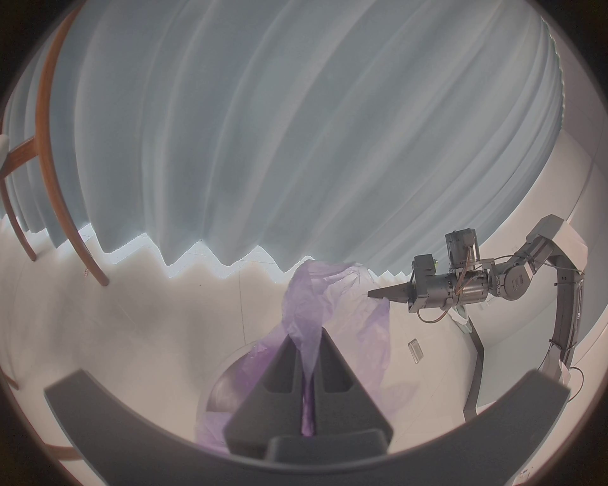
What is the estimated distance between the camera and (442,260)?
1161mm

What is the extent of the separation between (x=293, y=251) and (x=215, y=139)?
0.387m

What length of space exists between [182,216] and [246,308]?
12.14 inches

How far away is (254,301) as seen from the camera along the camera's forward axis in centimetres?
48.6

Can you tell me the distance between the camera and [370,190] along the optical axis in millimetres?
491

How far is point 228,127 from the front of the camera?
283mm

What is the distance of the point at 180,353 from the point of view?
28.5 centimetres

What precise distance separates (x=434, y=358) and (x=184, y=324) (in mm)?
1239

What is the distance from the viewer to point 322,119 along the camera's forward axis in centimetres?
31.2

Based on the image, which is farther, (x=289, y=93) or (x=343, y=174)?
(x=343, y=174)

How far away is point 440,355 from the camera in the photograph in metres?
0.737

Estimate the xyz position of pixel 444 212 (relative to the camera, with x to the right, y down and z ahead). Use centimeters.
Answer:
(63.3, -14.6, 60.1)

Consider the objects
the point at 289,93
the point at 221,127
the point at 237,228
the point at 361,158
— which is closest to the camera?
the point at 289,93

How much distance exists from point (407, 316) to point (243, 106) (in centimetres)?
116.7

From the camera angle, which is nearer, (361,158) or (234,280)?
(361,158)

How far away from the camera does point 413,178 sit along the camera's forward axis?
41.3 centimetres

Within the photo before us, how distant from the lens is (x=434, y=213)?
60.0 centimetres

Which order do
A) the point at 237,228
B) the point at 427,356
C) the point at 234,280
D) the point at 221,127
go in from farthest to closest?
1. the point at 427,356
2. the point at 234,280
3. the point at 237,228
4. the point at 221,127

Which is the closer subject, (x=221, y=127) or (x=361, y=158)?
(x=221, y=127)

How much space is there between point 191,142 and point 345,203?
1.187 feet

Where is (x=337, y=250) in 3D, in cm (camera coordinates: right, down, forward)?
(13.0, 2.3, 64.7)

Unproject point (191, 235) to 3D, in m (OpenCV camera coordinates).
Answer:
(-0.329, -0.026, 0.422)

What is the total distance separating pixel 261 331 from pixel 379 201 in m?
0.537
